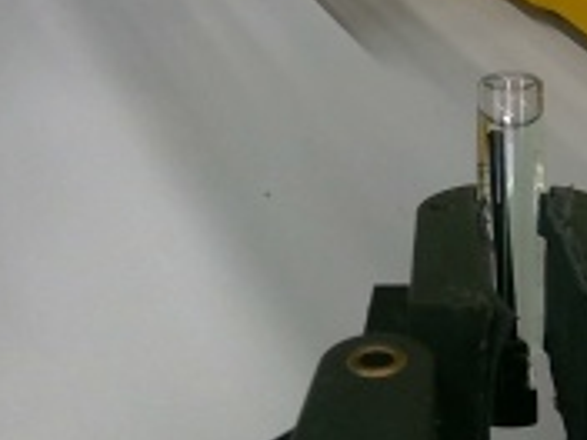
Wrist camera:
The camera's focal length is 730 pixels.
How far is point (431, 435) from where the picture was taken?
Looks like 2.3 inches.

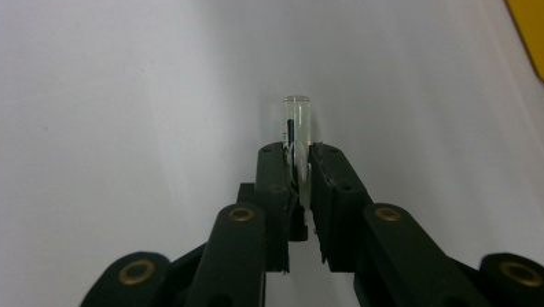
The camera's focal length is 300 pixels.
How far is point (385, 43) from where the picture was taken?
Looks like 5.3 inches.

